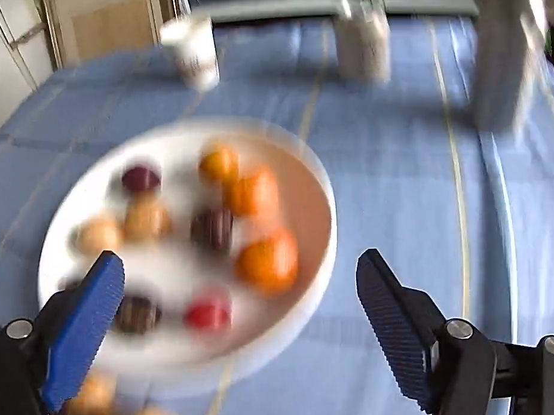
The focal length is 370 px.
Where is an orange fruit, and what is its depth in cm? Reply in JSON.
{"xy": [268, 264], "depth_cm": 23.6}
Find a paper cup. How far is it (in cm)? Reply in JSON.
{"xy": [187, 38], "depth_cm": 45.0}
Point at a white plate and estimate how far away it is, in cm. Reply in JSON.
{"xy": [171, 362], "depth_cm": 22.5}
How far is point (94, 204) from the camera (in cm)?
34.9
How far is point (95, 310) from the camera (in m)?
0.090
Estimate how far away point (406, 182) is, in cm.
30.6
